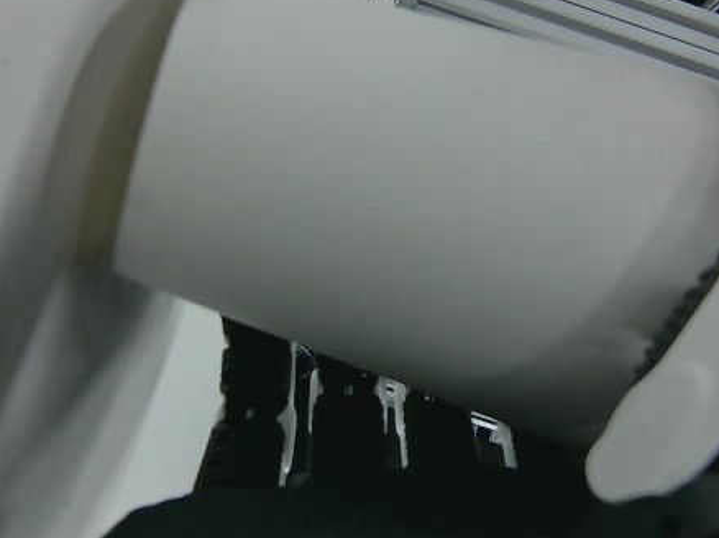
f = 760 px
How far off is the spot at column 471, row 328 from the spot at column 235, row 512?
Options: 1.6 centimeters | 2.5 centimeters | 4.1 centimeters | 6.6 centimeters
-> 4.1 centimeters
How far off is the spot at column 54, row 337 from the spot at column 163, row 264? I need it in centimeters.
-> 2.3 centimeters.
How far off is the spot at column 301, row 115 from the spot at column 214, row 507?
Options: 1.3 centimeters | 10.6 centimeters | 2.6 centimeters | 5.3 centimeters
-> 5.3 centimeters
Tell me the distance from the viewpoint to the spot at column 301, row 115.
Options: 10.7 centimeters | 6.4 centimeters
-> 10.7 centimeters
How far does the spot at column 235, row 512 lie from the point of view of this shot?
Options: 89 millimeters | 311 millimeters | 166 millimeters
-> 89 millimeters
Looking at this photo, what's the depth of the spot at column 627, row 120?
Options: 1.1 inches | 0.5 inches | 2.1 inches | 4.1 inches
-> 4.1 inches
